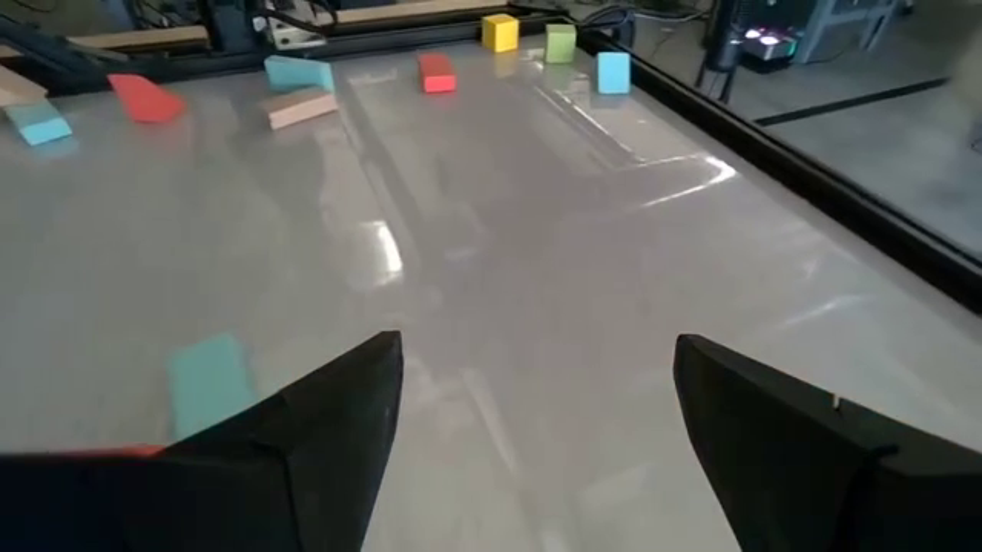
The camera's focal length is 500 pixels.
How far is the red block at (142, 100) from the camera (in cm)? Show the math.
True size ≈ 3.6 cm
Edges: (132, 119), (152, 83)
Size in pixels = √((152 − 132)² + (119 − 83)²) = 41 px
Distance from the camera = focal length × true size ÷ size in pixels = 500 × 3.6 ÷ 41 = 43.9 cm
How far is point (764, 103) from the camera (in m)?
2.542
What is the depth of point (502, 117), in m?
0.444
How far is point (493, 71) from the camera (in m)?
0.523
